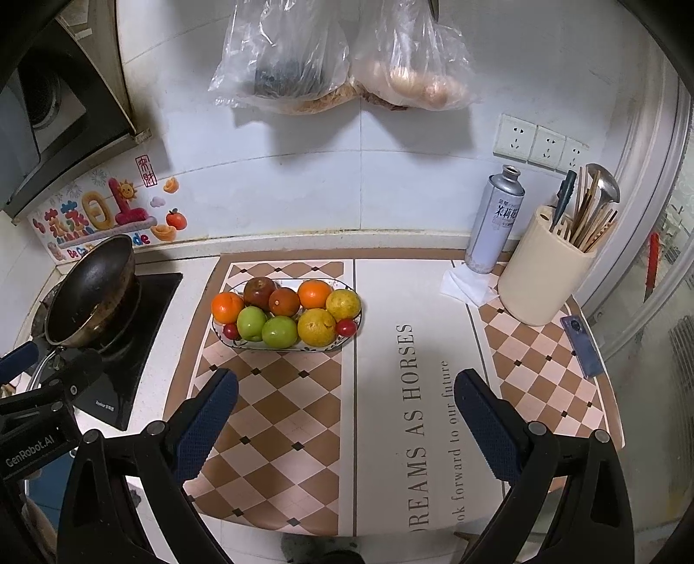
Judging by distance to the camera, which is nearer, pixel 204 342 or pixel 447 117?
pixel 447 117

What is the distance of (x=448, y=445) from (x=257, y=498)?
294 millimetres

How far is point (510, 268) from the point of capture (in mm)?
475

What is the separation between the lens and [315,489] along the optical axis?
0.304 m

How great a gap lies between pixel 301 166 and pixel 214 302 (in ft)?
0.996

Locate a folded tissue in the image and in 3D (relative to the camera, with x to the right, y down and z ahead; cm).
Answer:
(466, 284), at (25.0, -2.0, 51.3)

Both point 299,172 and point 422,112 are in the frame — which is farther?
point 299,172

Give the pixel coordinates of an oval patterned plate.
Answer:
[347,289]

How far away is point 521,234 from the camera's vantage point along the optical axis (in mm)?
567

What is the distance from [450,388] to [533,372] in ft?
0.599

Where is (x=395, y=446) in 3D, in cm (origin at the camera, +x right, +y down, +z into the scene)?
(7.3, 22.3, 34.3)

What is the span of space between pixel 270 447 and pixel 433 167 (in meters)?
0.573

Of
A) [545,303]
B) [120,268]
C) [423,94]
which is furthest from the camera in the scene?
[120,268]

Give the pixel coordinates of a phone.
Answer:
(581,347)

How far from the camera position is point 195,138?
0.399 metres

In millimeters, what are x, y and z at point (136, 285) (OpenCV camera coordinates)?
(-470, -20, 467)

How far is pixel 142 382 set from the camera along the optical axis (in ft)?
1.314

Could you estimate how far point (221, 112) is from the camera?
367 millimetres

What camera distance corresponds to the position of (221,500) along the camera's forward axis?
280 mm

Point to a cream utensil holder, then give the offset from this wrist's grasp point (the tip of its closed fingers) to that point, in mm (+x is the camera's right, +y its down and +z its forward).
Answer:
(545, 278), offset (356, -66, 254)

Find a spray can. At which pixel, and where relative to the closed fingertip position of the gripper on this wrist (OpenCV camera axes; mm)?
(497,221), offset (299, -181, 327)

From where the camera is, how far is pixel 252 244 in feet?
1.991
